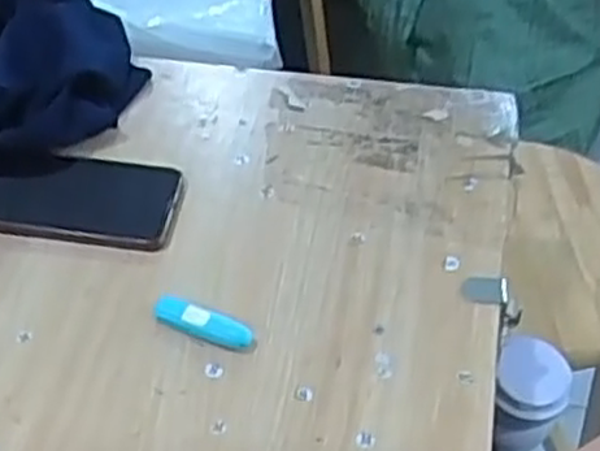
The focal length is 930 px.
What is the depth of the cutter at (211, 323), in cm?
62.2
